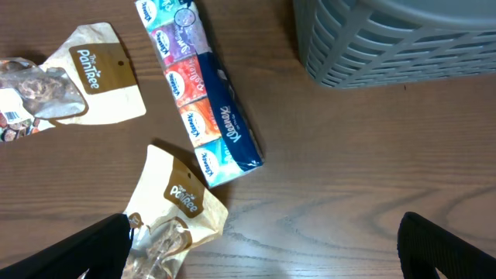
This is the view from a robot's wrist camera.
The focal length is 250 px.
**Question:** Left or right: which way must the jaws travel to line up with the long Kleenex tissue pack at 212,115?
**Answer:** Left.

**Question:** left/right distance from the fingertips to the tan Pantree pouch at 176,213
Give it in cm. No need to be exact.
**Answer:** Left by 10 cm.

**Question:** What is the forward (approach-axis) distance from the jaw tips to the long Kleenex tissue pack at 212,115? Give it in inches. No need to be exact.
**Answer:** Roughly 9 in.

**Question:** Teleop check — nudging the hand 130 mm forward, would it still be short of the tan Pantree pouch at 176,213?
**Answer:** Yes.

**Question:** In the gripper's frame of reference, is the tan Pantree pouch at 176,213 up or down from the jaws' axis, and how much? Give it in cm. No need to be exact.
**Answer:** Down by 16 cm.

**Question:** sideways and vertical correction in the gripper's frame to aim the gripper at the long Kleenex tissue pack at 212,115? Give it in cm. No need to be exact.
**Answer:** Left by 4 cm, then down by 4 cm.

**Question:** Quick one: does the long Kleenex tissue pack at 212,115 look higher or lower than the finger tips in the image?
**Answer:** Higher.

